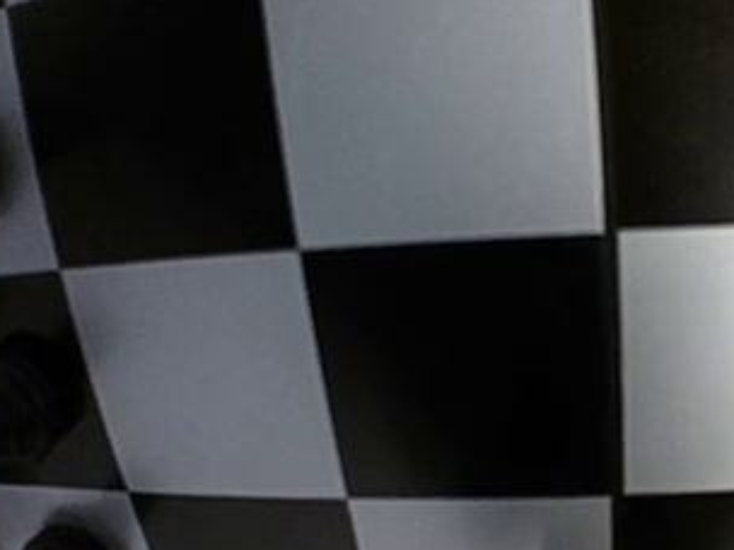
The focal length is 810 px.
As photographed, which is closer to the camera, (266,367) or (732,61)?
(732,61)

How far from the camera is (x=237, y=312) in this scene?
0.091 meters

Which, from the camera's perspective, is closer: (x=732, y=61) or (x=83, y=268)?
(x=732, y=61)

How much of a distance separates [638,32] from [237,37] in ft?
0.129

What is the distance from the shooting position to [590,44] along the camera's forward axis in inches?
2.83

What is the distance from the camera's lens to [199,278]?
90mm

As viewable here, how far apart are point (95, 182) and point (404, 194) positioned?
36 mm

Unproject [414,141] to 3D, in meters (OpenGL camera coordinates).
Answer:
(0.004, 0.013, -0.079)

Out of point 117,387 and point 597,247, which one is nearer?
point 597,247

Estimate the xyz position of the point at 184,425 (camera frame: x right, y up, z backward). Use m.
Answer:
(-0.023, -0.018, -0.098)

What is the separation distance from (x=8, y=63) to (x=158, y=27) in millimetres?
21

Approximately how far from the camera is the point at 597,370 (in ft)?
0.271

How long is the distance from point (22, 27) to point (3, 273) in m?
0.031

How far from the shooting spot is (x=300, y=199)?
3.32 inches

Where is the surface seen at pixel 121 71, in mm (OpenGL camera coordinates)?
(-27, 22, -84)

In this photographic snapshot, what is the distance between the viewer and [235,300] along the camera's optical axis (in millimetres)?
90

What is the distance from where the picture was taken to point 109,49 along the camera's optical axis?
0.275ft

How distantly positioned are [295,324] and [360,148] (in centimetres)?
2.1

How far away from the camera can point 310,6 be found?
0.253 ft

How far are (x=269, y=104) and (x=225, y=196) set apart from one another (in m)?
0.011

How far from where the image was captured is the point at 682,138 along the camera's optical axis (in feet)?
0.238
